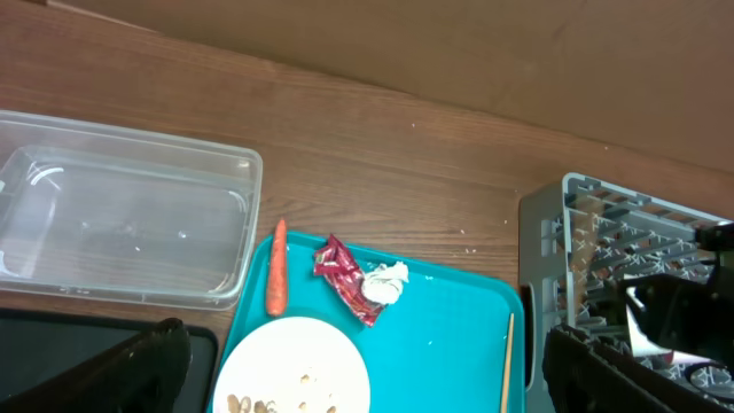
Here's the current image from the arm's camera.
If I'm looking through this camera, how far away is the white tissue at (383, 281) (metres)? I'd estimate 0.517 metres.
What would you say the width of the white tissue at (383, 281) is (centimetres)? Somewhere near 5.6 centimetres.
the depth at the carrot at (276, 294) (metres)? It's roughly 0.480 metres from the lens.
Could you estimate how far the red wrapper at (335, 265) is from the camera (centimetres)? Somewhere near 50.9 centimetres.
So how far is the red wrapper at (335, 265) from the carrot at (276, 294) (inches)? Straight line: 3.3 inches.
